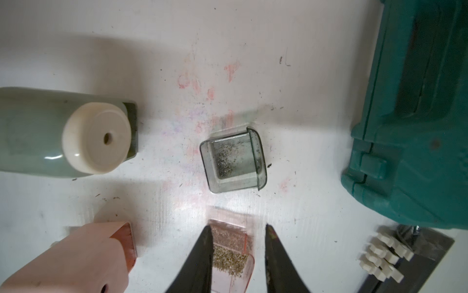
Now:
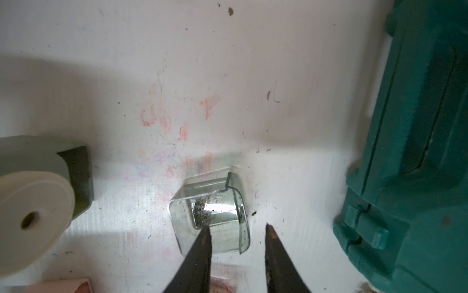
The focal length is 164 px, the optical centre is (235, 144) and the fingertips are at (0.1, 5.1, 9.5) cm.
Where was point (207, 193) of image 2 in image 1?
[230, 141]
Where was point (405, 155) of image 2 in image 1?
[399, 97]
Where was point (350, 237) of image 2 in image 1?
[356, 180]
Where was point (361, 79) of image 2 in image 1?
[360, 45]
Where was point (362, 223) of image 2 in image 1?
[364, 161]
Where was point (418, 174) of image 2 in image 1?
[413, 115]
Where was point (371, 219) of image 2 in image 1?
[372, 156]
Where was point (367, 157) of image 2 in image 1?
[367, 105]
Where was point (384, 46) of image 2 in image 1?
[379, 14]
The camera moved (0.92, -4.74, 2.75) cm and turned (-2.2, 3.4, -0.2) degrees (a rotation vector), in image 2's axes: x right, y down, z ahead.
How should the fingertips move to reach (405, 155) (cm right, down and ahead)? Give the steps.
In image 1: (399, 97)
Lens distortion: small, but non-square pixels can throw off triangulation
Estimated depth ~ 10.9 cm
Right of the camera = (x - centre x) * depth / focal length = (405 - 235) * 10.9 / 164 = 11.3 cm
Down from the camera = (y - centre y) * depth / focal length = (155 - 144) * 10.9 / 164 = 0.7 cm
From the fingertips = (right, down, depth) - fingertips = (11.3, 0.7, 10.9) - (0.1, 5.1, 9.5) = (11.2, -4.4, 1.4) cm
Between the fingers? no
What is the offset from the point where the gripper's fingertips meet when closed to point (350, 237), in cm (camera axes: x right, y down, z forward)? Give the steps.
In image 1: (356, 180)
Lens distortion: small
Without the rotation = (356, 180) rotated by (2.2, -3.4, 0.2) degrees = (341, 173)
Parallax in y = 173 - 237 = -64 px
Pixels from centre = 173 - 144 = 29 px
Depth = (focal length * move down - pixels from centre * move ahead) / parallax = (164 * (-4.74) - 29 * 2.75) / (-64) = (-777.36 - 79.75) / (-64) = -857.11 / (-64) = 13.4 cm
Right of the camera ~ 9.4 cm
Down from the camera ~ 7.1 cm
From the fingertips = (right, down, depth) - fingertips = (9.4, 7.1, 13.4) - (0.1, 5.1, 9.5) = (9.3, 2.0, 3.9) cm
Between the fingers? no
